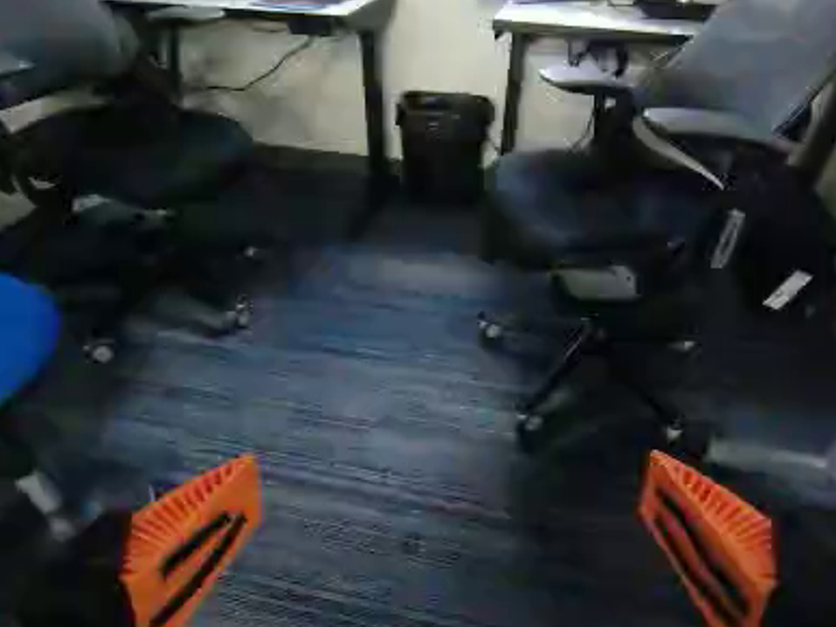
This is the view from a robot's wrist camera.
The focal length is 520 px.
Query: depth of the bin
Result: Depth: 2.05 m.
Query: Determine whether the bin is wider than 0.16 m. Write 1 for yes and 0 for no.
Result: 1
